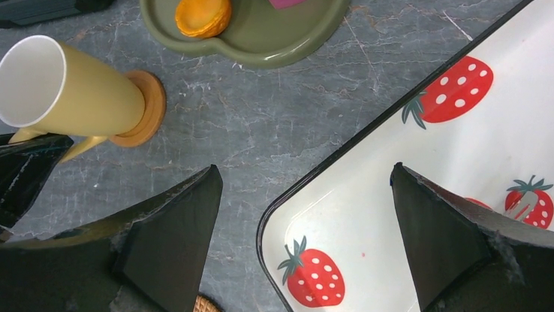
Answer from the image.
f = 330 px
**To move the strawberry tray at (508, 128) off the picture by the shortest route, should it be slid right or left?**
right

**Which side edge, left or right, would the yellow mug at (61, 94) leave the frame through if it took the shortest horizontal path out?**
left

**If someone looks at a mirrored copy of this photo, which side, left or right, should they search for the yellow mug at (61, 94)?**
right

